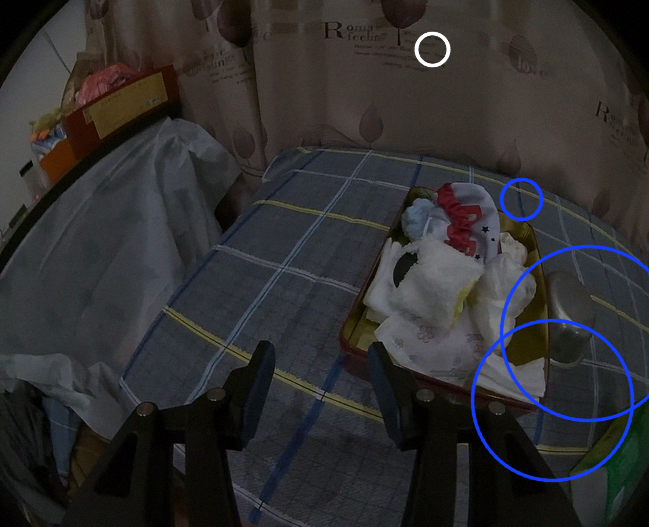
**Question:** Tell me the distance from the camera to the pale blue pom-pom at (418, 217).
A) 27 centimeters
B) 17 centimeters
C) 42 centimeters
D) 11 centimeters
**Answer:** A

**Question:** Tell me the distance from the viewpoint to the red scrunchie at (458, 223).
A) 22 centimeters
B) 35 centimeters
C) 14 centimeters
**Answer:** A

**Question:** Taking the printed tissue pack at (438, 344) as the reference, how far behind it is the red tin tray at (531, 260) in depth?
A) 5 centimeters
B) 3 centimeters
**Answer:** B

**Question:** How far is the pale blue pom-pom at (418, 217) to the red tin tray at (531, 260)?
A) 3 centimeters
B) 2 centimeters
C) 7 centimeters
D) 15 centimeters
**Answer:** D

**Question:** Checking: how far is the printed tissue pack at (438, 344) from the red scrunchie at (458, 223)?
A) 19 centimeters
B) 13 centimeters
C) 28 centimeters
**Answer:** B

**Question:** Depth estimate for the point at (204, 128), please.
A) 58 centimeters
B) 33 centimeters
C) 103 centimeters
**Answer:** A

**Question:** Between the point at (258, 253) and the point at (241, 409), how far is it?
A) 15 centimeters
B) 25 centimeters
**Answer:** B

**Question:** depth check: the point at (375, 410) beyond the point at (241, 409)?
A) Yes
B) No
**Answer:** A

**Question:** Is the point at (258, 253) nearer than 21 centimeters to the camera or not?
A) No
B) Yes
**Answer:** A

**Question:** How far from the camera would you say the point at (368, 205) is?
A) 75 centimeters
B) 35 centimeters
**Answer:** B

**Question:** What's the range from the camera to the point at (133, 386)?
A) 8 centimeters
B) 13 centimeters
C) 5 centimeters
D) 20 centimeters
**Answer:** D

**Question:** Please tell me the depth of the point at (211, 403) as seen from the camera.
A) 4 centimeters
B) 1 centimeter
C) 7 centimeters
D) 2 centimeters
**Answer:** C

